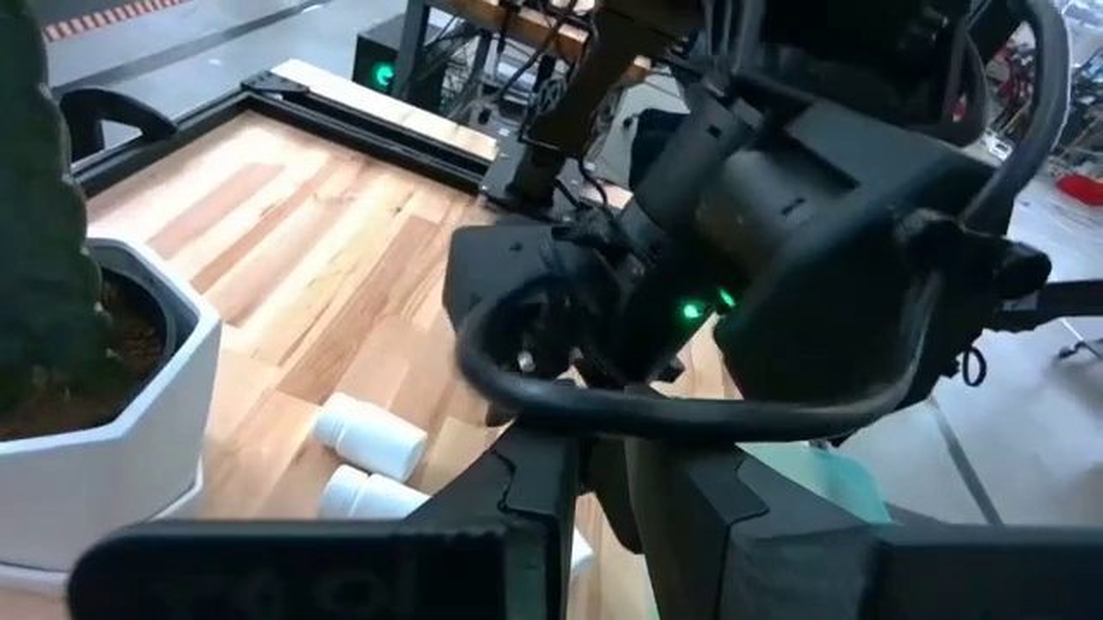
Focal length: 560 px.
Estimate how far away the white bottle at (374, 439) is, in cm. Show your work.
Real size ≈ 7.2 cm
Opposite edges: (321, 413), (417, 461)
Apparent size = √((417 - 321)² + (461 - 413)²) = 107 px
Distance = focal length · real size / apparent size = 560 · 7.2 / 107 = 37.7 cm
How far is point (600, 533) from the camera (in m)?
0.417
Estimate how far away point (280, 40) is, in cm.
294.5
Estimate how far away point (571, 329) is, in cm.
20.0
